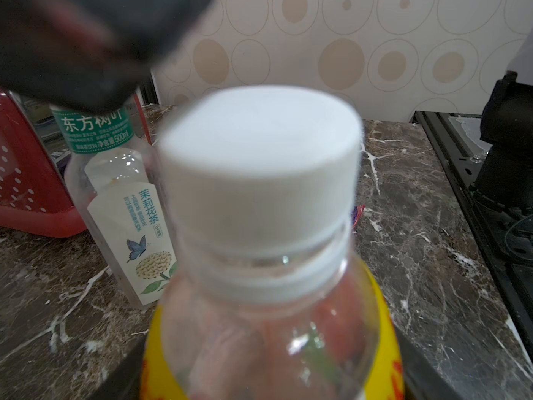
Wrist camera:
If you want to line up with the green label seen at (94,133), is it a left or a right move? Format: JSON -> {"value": "left"}
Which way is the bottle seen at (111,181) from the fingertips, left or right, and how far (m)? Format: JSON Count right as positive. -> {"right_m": -0.109}
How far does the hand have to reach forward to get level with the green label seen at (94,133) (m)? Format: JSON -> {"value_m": 0.093}
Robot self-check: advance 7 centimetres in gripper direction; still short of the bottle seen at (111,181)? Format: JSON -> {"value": true}
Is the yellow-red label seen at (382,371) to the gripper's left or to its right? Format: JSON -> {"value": "right"}
